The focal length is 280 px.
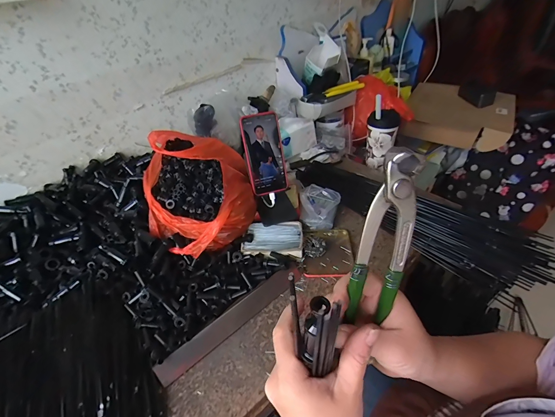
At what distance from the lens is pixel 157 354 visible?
443 millimetres

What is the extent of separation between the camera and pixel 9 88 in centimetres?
56.3

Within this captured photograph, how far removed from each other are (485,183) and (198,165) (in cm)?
116.8

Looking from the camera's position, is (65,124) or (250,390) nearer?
(250,390)

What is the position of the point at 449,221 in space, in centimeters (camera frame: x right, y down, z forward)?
(35.6, 2.7, 57.7)

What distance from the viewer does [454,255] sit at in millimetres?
526

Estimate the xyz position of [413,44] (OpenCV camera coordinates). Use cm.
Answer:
(59.9, -72.0, 122.0)

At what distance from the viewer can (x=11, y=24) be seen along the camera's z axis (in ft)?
1.726

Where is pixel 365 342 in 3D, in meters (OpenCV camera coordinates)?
(0.066, 0.101, 0.208)

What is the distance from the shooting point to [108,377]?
39.4 centimetres

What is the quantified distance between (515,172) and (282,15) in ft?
3.449

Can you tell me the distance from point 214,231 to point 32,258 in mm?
389

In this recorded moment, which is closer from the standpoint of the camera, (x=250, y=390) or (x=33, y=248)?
(x=250, y=390)

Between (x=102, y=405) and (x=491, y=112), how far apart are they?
4.159 feet

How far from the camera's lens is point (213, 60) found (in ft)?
2.591

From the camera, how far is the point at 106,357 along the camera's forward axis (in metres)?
0.414

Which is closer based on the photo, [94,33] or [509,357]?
[509,357]

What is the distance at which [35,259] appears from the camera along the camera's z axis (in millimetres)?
569

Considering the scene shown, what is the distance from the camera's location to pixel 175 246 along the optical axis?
54.7 centimetres

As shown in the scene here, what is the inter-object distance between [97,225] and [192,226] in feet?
0.832

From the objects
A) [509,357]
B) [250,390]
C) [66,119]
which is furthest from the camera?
[66,119]

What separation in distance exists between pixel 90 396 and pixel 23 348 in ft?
0.469

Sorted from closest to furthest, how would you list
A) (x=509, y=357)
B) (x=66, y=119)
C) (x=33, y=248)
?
1. (x=509, y=357)
2. (x=33, y=248)
3. (x=66, y=119)
